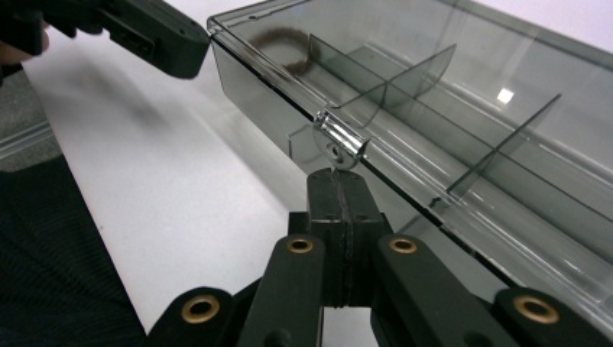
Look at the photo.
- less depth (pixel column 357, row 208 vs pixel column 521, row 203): pixel column 357, row 208
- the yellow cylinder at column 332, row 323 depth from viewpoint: no yellow cylinder visible
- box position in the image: column 434, row 93
